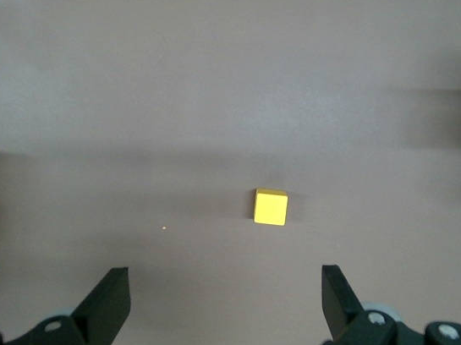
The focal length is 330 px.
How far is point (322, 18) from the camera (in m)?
0.553
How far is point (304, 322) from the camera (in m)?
0.591
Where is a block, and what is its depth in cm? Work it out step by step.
Location: (270, 208)
Edges: (254, 205), (287, 208)
Apparent span = √((287 - 254)² + (208 - 205)²) = 33 px
Real span ≈ 5.3 cm
Depth = focal length × real span / apparent span = 330 × 5.3 / 33 = 53.0 cm
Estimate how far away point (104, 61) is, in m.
0.561
